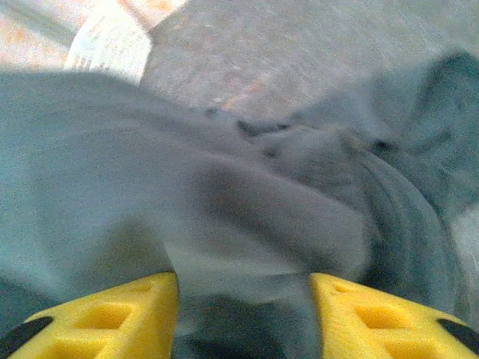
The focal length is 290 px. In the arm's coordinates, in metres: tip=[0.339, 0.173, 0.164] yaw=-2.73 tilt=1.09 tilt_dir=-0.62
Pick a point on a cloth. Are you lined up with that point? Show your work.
Cloth: pixel (129, 185)
Going straight down, the gripper lands at: (243, 287)
Error right in the picture: about -0.009 m
Error up in the picture: about 0.026 m
Picture right, in the arm's axes = (cos(yaw), sin(yaw)) = (cos(-2.73), sin(-2.73)) = (-0.916, -0.400)
Picture up, in the arm's axes = (-sin(yaw), cos(yaw)) = (0.400, -0.916)
Move = error right * picture right + error up * picture up = -0.009 * (-0.916, -0.400) + 0.026 * (0.400, -0.916) = (0.019, -0.020) m
New position = tip + move = (0.339, 0.173) + (0.019, -0.020) = (0.358, 0.153) m
Length of the move = sqrt(0.019^2 + (-0.020)^2) = 0.028 m
Lined up (within 0.02 m)? 0.028 >= 0.02, so no
